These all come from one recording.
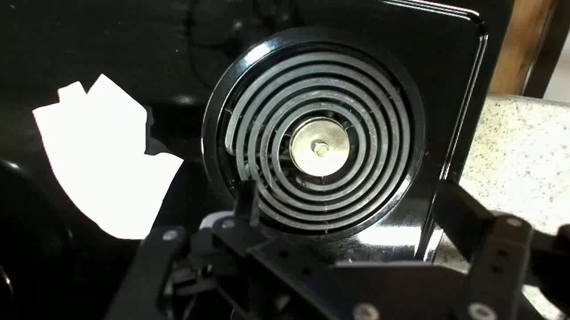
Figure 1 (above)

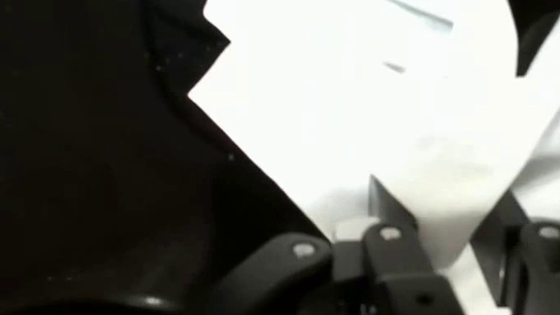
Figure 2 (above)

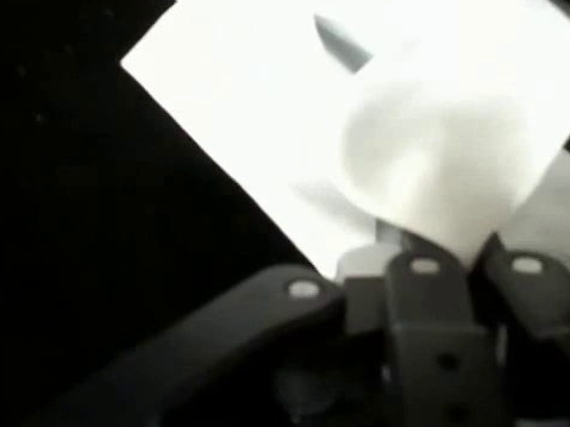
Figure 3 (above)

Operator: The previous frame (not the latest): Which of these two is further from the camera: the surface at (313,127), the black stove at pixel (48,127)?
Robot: The black stove at pixel (48,127)
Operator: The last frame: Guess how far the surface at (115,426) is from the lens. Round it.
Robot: Around 9cm
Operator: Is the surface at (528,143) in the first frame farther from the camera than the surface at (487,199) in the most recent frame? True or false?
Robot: True
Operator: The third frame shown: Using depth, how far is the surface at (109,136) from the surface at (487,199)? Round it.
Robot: Around 10cm
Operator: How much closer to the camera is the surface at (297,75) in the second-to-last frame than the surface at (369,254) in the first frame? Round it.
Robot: 23cm
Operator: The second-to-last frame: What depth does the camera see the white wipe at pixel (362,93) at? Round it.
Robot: Around 15cm
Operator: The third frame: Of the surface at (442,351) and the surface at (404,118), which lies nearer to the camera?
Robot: The surface at (442,351)
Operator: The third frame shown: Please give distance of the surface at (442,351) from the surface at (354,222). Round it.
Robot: Around 5cm
